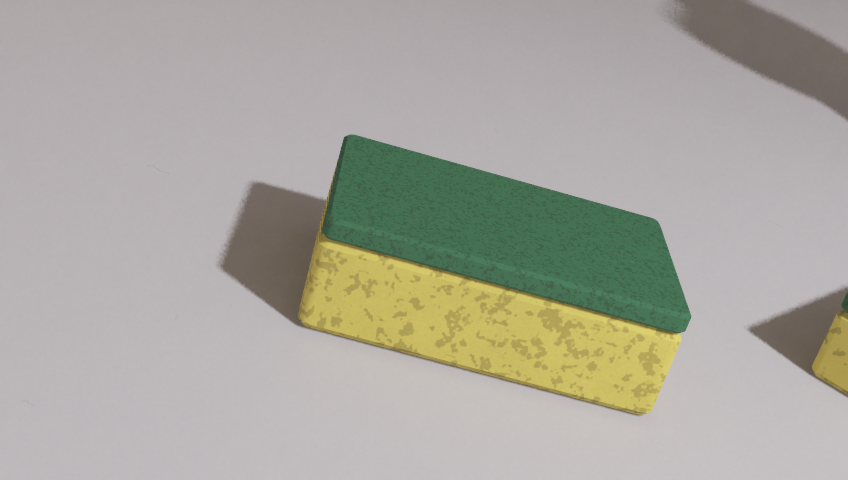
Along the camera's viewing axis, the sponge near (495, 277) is 32.8 cm out.
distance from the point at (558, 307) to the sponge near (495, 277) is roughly 1.8 cm
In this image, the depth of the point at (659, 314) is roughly 33.1 cm.
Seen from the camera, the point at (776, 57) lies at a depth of 78.7 cm.
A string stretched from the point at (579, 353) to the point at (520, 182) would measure 6.6 cm.
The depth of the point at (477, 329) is 33.4 cm.
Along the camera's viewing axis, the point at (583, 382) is 34.0 cm out.
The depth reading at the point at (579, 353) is 33.6 cm.
